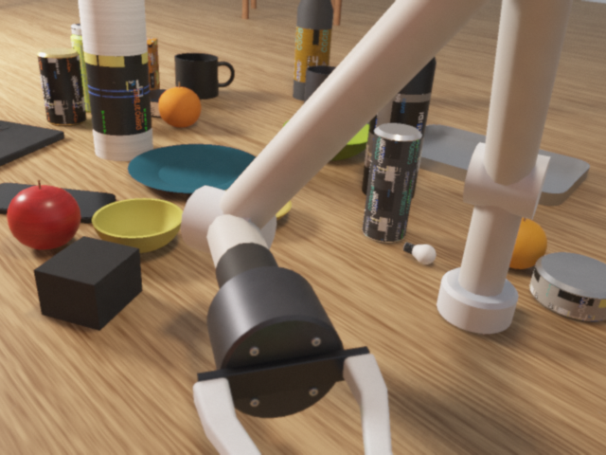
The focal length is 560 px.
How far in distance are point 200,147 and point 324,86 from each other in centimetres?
54.1

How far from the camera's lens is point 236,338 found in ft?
0.96

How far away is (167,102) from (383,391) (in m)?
0.80

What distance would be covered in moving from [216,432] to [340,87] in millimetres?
224

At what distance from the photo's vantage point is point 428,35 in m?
0.34

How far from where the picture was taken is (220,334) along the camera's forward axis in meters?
0.31

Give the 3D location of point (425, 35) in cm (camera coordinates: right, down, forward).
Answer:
(7.3, -11.5, 33.7)

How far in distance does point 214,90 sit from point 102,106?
16.32 inches

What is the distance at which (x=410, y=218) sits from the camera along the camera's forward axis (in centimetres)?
73.8

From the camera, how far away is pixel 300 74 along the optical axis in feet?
3.97

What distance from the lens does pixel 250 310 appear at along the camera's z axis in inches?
11.97

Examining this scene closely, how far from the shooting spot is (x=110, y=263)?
50.5 centimetres

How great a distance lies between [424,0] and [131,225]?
1.458ft

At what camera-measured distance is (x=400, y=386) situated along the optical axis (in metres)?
0.46

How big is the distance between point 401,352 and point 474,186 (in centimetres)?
15.7

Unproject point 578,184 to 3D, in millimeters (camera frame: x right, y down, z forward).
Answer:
(422, -66, 866)

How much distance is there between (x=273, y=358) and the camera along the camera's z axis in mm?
302

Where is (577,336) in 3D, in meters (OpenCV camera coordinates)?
(0.259, 0.103, 0.533)
